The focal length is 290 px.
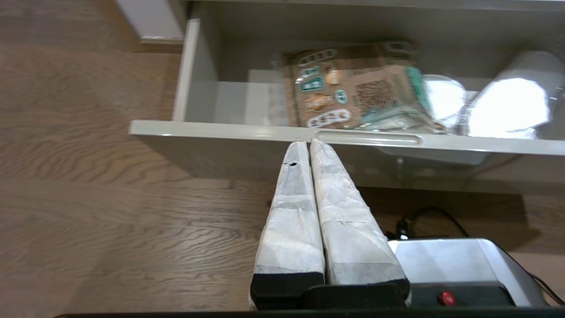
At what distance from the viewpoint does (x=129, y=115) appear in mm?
998

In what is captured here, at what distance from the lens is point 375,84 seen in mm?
520

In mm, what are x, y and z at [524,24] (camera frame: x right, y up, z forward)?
(385, 226, 456)

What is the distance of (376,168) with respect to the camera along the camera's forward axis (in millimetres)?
417

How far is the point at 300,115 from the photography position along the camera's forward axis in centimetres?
53.6

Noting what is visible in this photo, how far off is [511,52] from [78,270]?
1250mm

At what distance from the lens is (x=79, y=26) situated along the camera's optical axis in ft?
3.649

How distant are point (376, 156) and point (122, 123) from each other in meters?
0.932

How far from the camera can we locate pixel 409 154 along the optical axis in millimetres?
356

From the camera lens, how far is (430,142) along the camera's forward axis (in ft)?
1.108

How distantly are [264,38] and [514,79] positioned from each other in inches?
19.50

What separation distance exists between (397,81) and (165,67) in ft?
2.851

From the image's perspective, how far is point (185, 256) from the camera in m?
0.869

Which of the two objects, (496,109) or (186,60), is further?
(496,109)

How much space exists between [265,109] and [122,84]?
0.739 m

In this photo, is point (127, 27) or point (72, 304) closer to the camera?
point (72, 304)

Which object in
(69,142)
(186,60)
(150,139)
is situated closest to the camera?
(150,139)

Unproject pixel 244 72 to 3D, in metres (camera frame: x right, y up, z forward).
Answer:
(-0.082, 0.192, 0.600)

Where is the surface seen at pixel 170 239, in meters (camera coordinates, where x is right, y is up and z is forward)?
(-0.347, -0.228, 0.883)

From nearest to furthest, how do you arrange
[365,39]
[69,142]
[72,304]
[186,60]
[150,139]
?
[150,139], [186,60], [365,39], [72,304], [69,142]

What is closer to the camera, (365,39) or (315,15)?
(315,15)

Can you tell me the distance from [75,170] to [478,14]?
1.137m

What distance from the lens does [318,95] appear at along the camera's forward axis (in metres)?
0.538
